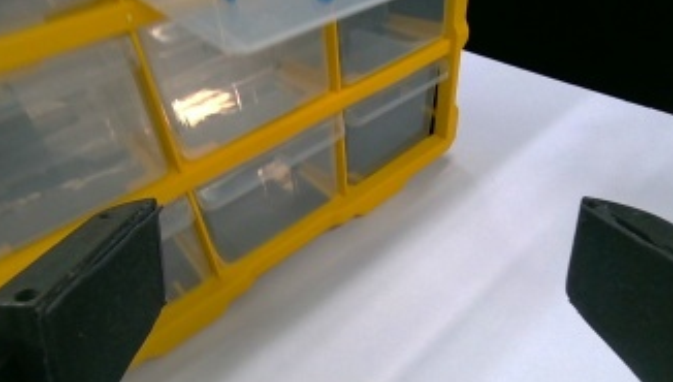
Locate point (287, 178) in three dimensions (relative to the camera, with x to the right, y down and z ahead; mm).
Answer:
(-35, -9, 318)

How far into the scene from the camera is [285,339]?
299 millimetres

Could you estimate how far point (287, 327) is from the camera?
12.07 inches

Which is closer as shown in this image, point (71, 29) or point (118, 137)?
point (71, 29)

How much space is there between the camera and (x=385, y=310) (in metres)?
0.313

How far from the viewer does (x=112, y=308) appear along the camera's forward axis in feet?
0.238

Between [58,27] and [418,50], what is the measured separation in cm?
25.2

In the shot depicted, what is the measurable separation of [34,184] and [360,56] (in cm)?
21.3

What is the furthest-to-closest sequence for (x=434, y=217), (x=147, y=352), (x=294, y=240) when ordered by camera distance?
(x=434, y=217), (x=294, y=240), (x=147, y=352)

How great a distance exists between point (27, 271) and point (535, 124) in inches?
19.12

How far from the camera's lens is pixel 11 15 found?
16.7 centimetres

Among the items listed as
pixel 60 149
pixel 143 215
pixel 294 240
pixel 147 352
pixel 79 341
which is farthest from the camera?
pixel 294 240

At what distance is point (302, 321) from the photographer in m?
0.310

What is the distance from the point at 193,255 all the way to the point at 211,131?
85 millimetres

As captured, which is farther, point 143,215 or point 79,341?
point 143,215

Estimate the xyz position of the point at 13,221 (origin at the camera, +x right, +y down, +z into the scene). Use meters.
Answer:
(-0.152, 0.015, 0.202)

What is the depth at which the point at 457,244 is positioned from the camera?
1.165 feet

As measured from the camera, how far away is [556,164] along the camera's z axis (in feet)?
1.384

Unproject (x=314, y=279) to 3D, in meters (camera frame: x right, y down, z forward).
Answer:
(-0.017, 0.067, 0.336)

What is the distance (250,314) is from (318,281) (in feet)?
0.181

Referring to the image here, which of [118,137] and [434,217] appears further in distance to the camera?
[434,217]

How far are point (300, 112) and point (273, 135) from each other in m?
0.025

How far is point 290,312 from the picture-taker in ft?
1.034
